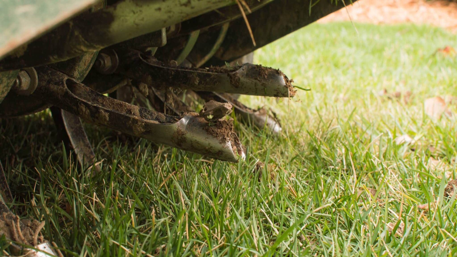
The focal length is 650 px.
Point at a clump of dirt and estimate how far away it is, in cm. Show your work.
Pixel: (215, 110)
Edges: (200, 112), (232, 107)
Span in pixels = √((232 - 200)² + (112 - 107)²) = 32 px
Actual span ≈ 2.0 cm
Depth = focal length × actual span / span in pixels = 650 × 2.0 / 32 = 40.6 cm
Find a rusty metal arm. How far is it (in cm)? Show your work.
Pixel: (140, 119)
Edges: (39, 86), (244, 154)
Span in pixels = √((244 - 39)² + (154 - 86)²) = 216 px
Actual span ≈ 13.4 cm
Depth = focal length × actual span / span in pixels = 650 × 13.4 / 216 = 40.3 cm
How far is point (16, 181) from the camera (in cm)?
47.4
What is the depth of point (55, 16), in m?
0.286
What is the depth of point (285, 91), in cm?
44.3
